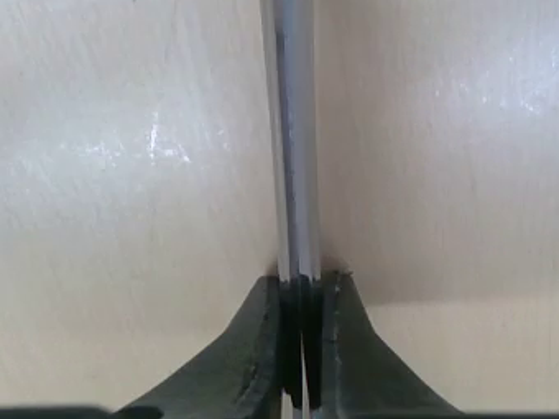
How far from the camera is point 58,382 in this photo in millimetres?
168

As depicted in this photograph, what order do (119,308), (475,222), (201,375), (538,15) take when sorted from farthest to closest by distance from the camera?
(119,308), (475,222), (538,15), (201,375)

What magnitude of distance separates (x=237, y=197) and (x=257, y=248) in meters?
0.013

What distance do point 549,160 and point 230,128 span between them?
63 millimetres

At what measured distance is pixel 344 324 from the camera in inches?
4.27

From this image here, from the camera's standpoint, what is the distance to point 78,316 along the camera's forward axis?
6.18 inches

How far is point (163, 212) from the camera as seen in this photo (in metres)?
0.140

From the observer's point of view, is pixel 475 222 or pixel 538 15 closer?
pixel 538 15

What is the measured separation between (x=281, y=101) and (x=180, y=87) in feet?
0.065

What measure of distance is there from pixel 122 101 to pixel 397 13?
0.055m

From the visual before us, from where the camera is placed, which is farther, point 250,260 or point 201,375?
point 250,260

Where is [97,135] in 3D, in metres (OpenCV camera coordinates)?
(-0.036, -0.015, 0.133)

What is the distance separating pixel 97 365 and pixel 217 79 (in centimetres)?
8.2

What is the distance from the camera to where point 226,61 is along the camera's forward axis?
12.2cm

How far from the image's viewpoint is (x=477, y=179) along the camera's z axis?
128 millimetres

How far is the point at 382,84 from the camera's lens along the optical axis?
0.396ft

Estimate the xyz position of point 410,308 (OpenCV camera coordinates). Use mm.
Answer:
(30, 22, 145)

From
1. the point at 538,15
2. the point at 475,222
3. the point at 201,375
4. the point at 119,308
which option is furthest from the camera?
the point at 119,308

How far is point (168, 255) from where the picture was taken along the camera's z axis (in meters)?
0.145

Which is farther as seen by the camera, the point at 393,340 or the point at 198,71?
the point at 393,340

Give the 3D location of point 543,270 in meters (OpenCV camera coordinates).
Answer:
(0.057, 0.013, 0.137)

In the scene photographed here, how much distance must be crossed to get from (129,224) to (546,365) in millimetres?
102

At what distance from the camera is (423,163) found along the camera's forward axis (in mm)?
128
